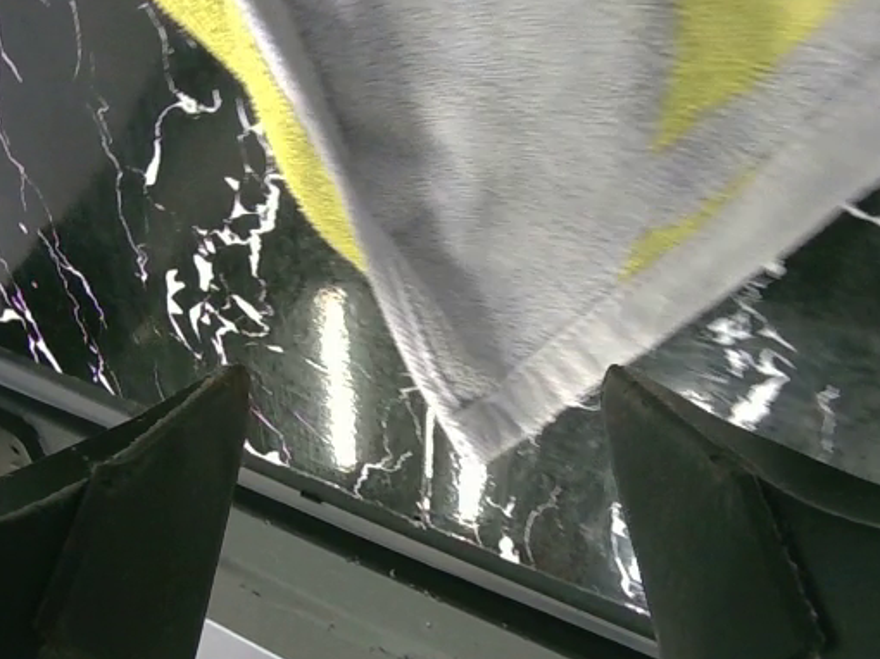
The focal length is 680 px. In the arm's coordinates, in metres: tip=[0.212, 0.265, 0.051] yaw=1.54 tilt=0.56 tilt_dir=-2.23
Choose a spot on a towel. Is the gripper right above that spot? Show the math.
Towel: at (565, 99)
Spot straight below the gripper: (496, 292)
Offset right in the image ≈ 0.014 m
Offset up in the image ≈ 0.053 m
Image right, in the arm's axes = (cos(yaw), sin(yaw)) = (cos(1.54), sin(1.54)) = (0.031, 1.000)
Image up, in the arm's axes = (-sin(yaw), cos(yaw)) = (-1.000, 0.031)
Move = offset right × image right + offset up × image up = 0.014 × (0.031, 1.000) + 0.053 × (-1.000, 0.031) = (-0.053, 0.016) m
Goal = tip + move = (0.212, 0.265) + (-0.053, 0.016) = (0.159, 0.281) m
Length of the move = √((-0.053)² + 0.016²) = 0.055 m
Lined up (within 0.02 m)? 0.055 ≥ 0.02, so no
